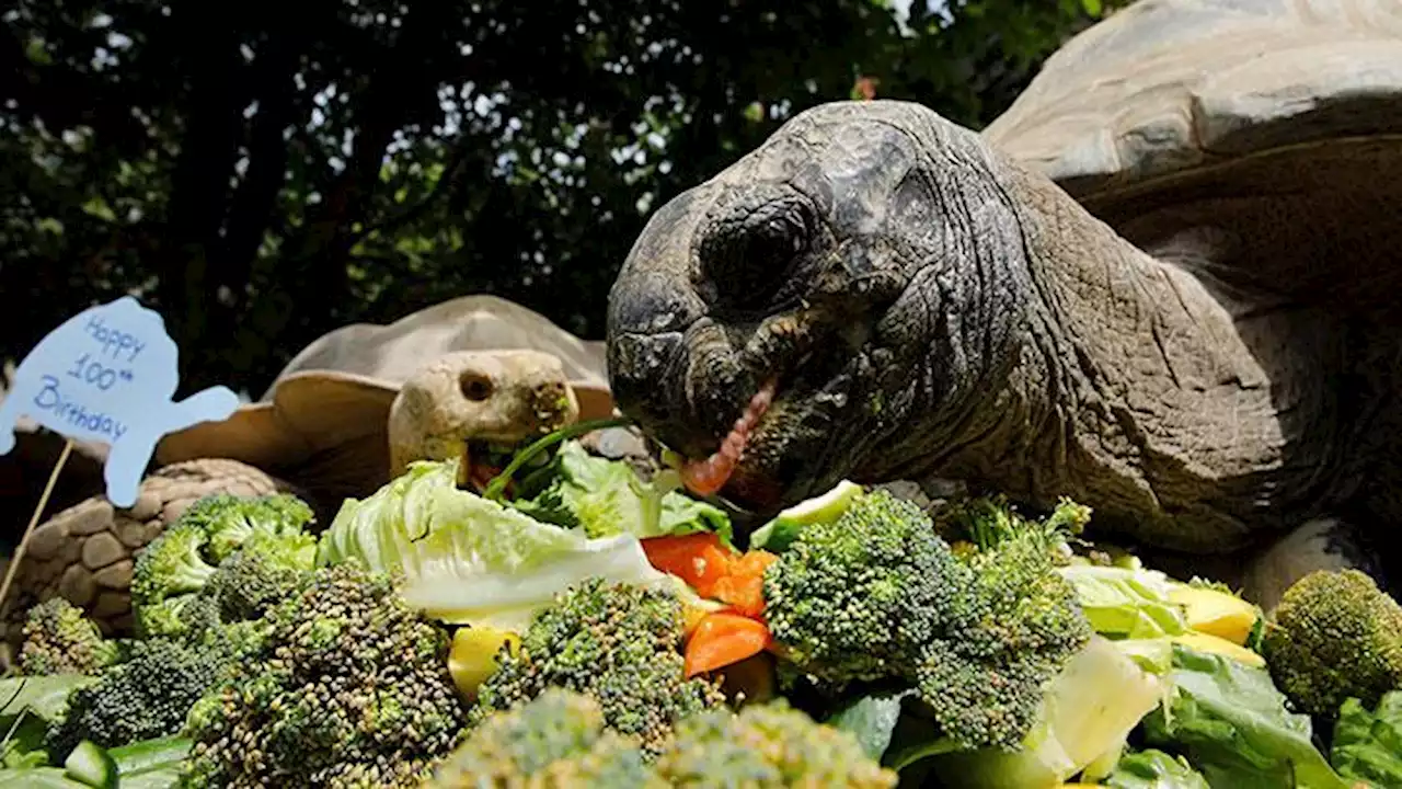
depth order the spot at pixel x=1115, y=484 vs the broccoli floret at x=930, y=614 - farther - The spot at pixel x=1115, y=484
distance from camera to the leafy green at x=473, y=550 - 0.682 m
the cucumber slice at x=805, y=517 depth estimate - 0.825 m
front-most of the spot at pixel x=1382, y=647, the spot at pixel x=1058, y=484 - The spot at pixel x=1382, y=647
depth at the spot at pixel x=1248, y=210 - 0.947 m
